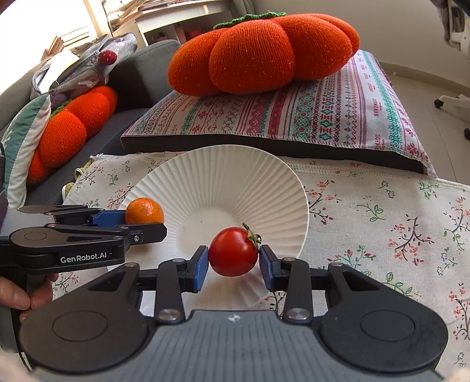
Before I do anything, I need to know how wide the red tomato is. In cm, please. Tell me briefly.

I'd put it at 3.2 cm.

